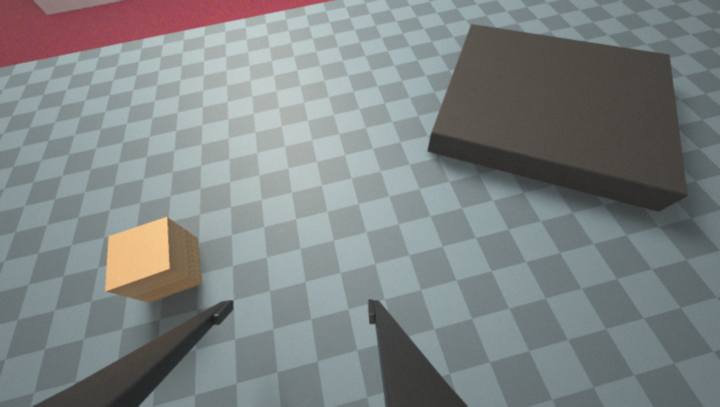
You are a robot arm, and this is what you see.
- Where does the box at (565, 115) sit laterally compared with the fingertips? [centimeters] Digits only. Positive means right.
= 16.4
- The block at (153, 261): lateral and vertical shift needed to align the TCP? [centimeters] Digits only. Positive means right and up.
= -7.9, 1.6
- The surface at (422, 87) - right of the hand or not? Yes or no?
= Yes.
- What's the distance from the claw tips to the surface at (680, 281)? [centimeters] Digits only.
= 20.4
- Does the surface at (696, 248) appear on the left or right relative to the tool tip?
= right
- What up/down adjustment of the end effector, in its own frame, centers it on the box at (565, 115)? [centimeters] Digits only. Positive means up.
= 9.9
